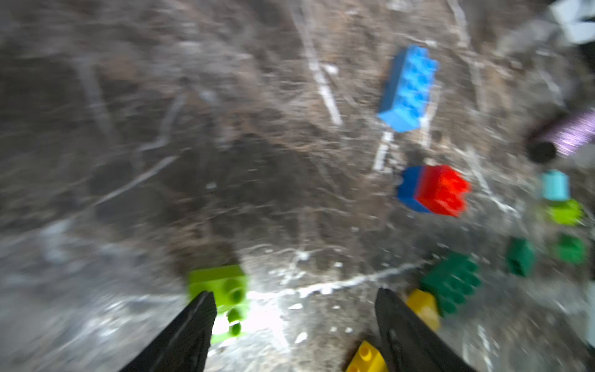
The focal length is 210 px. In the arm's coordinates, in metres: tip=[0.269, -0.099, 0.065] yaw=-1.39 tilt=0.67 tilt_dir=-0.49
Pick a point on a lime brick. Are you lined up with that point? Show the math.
Lime brick: pixel (219, 283)
Where the gripper would land, going straight down: (258, 262)
Offset right in the image ≈ -0.028 m
Offset up in the image ≈ -0.001 m
Image right, in the arm's axes = (cos(yaw), sin(yaw)) = (cos(-1.39), sin(-1.39)) = (0.180, -0.984)
Image up, in the arm's axes = (-sin(yaw), cos(yaw)) = (0.984, 0.180)
Move = offset right × image right + offset up × image up = -0.028 × (0.180, -0.984) + (-0.001) × (0.984, 0.180) = (-0.006, 0.027) m
New position = tip + move = (0.269, -0.099) + (-0.006, 0.027) = (0.263, -0.072) m
Distance to move = √((-0.006)² + 0.027²) = 0.028 m
Lined up (within 0.02 m)? 0.028 ≥ 0.02, so no
